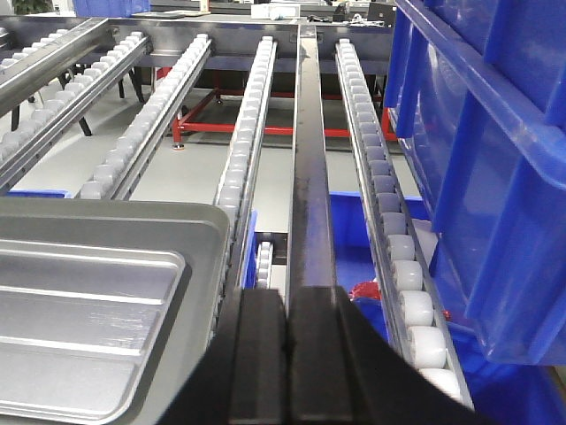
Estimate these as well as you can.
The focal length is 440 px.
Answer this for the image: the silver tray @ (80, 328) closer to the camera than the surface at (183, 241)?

yes

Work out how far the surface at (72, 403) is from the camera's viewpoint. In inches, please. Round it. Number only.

10

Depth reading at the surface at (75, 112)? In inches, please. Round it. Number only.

27

